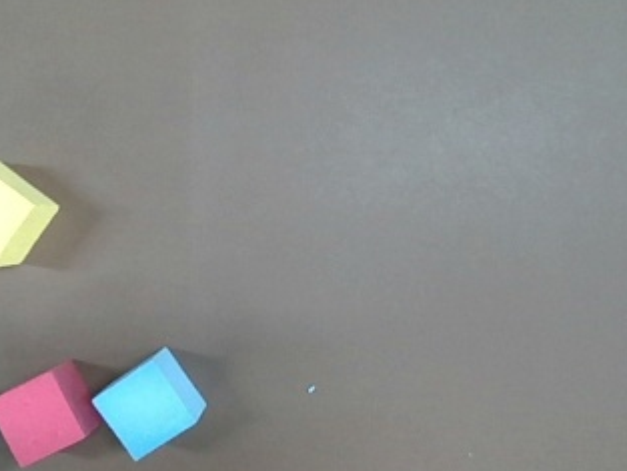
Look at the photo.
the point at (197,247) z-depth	64.2cm
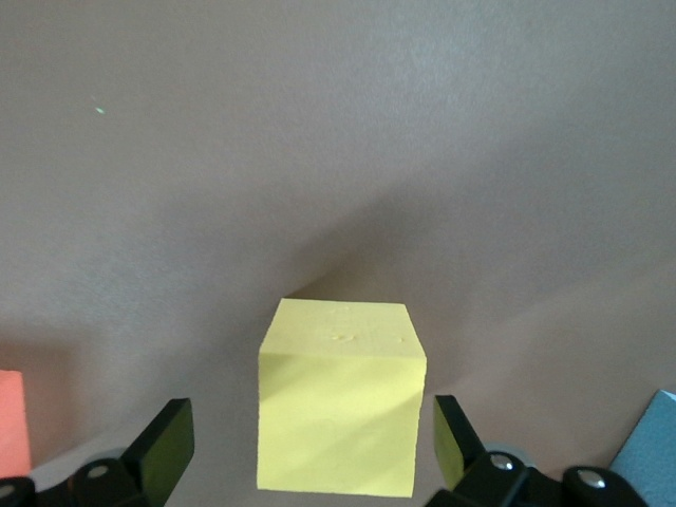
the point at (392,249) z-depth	19.9cm
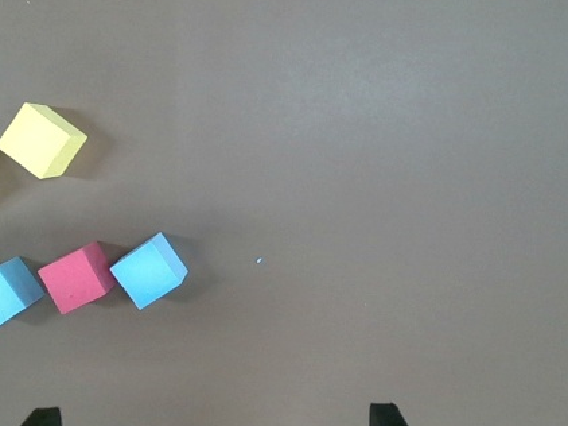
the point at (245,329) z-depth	66.0cm
